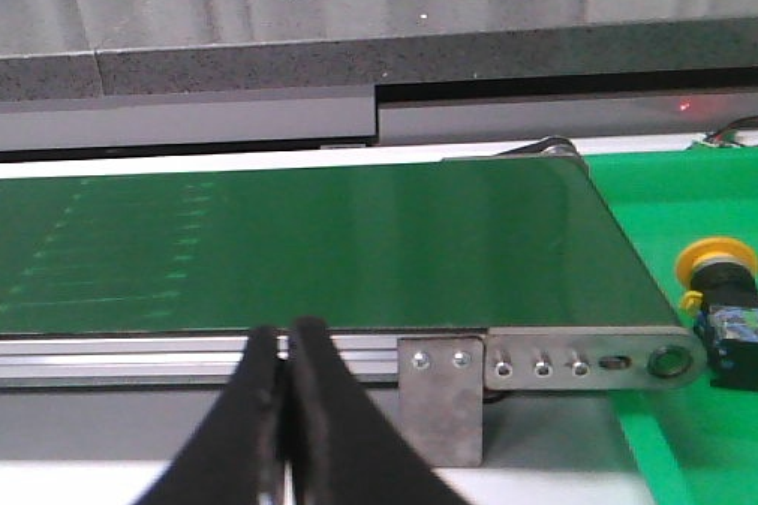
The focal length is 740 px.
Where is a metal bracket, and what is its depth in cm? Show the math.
Location: (442, 397)
Endpoints: (400, 401), (483, 401)
Apparent size = 483 - 400 = 83 px
True size ~ 3.3 cm
Distance = focal length * true size / apparent size = 740 * 3.3 / 83 = 29.4 cm
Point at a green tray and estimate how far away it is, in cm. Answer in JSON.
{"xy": [704, 450], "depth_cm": 31.4}
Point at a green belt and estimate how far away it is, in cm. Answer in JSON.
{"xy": [256, 242], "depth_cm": 36.5}
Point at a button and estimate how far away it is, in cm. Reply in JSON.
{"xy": [719, 286], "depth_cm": 36.5}
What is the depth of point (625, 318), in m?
0.290
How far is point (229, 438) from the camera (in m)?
0.080
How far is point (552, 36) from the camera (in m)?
0.555
